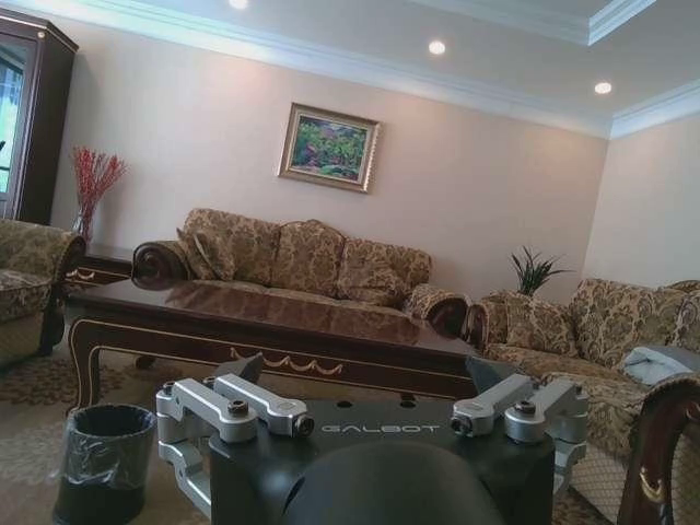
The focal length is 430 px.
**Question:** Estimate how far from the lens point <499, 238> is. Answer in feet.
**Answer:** Around 13 ft.

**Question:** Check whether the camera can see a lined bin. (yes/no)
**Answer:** Yes.

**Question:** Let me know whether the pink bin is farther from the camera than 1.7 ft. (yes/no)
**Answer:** I don't see any pink bin in this image.

